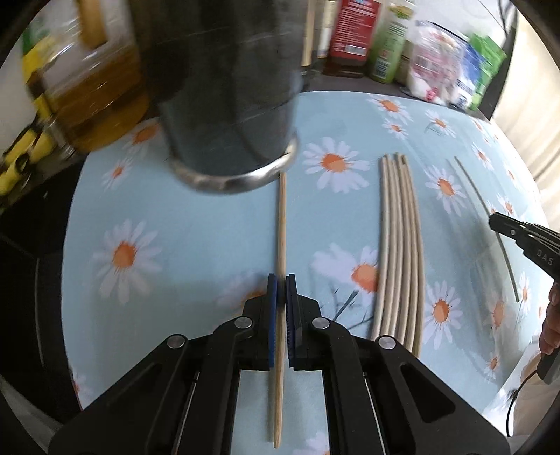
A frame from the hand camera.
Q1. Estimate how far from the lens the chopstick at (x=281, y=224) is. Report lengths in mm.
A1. 147 millimeters.

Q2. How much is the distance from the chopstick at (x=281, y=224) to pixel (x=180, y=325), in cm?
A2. 9.5 centimeters.

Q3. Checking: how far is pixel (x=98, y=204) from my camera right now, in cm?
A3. 14.4 centimeters.

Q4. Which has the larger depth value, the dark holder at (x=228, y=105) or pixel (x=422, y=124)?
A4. Pixel (x=422, y=124).

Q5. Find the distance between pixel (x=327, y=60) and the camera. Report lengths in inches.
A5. 9.3 inches.

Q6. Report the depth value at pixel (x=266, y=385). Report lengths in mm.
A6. 102 millimeters.

